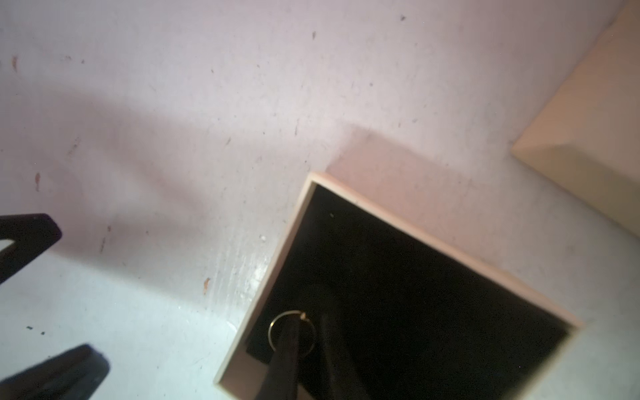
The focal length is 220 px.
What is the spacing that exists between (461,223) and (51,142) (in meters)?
0.222

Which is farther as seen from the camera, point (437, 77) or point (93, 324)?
point (93, 324)

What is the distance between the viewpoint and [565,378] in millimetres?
96

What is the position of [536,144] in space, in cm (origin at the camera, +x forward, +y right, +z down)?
(7.8, 7.9, -1.8)

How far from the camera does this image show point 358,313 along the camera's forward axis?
0.285 feet

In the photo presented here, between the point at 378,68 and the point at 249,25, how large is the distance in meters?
0.061

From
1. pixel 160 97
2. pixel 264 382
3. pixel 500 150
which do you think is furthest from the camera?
pixel 160 97

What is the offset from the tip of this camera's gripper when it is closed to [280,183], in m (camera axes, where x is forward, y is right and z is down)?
(0.012, -0.015, -0.058)

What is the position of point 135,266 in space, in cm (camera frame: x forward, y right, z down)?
(12.8, -10.1, 3.6)

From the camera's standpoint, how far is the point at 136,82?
0.379ft

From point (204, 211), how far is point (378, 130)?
9.3 cm

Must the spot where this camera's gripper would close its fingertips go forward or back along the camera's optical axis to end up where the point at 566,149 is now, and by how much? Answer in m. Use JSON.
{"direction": "back", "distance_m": 0.025}

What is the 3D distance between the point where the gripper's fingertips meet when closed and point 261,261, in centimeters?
3.9

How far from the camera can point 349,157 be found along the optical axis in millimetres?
101

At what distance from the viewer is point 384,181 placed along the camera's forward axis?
99mm

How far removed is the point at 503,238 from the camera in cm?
9.3

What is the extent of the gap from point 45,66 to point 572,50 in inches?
9.88

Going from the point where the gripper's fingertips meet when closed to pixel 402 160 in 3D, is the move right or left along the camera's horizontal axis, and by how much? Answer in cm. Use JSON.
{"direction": "right", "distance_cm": 3.9}

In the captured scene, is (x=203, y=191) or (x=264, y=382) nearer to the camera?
(x=264, y=382)

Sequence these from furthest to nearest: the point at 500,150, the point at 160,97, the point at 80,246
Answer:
the point at 80,246, the point at 160,97, the point at 500,150

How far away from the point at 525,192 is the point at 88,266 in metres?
0.228

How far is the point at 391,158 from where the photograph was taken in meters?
0.098

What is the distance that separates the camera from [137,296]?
0.130 meters

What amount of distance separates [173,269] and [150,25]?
0.118 m

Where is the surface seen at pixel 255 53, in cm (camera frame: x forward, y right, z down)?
(10.3, -2.5, -6.3)

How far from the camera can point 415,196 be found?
3.84 inches

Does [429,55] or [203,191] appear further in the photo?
[203,191]
